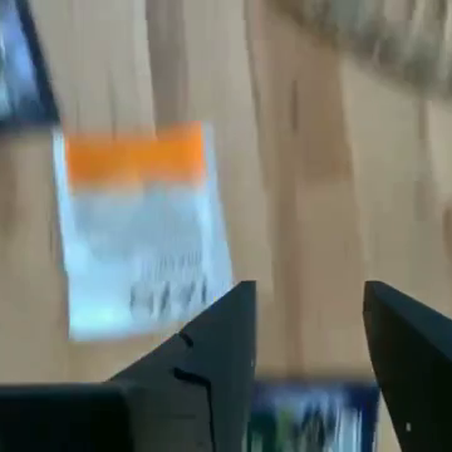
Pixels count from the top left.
Query: Not the length, the width: how wide is the orange-and-white sachet near (x=141, y=226)? I need it in m. No need to be exact. Answer in JSON.
Result: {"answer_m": 0.06}
